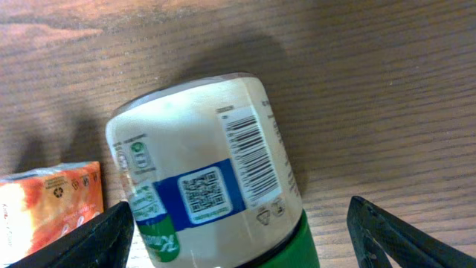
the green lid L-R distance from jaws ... 2.1 cm right
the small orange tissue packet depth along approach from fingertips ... 1.2 cm
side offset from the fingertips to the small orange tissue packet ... 8.2 cm left
